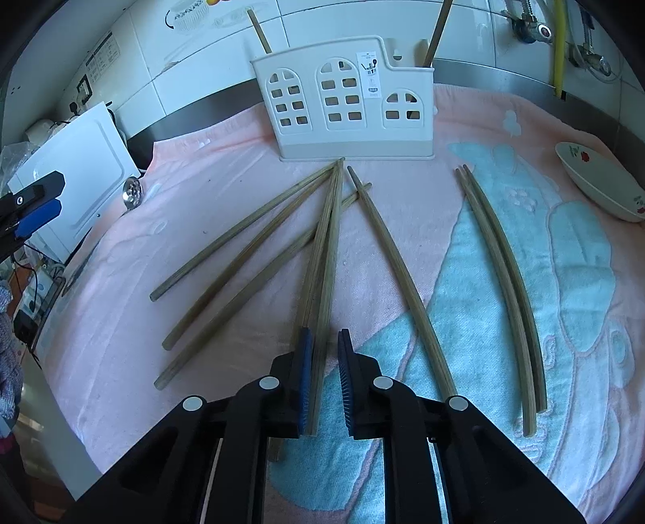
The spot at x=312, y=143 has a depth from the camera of 26.0 centimetres.
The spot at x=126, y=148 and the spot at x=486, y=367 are 73.8 centimetres apart.
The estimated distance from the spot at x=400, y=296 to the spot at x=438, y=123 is 31.3 centimetres.
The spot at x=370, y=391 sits 7.3 centimetres from the camera.
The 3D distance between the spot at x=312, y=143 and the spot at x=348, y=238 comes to 15.4 centimetres.
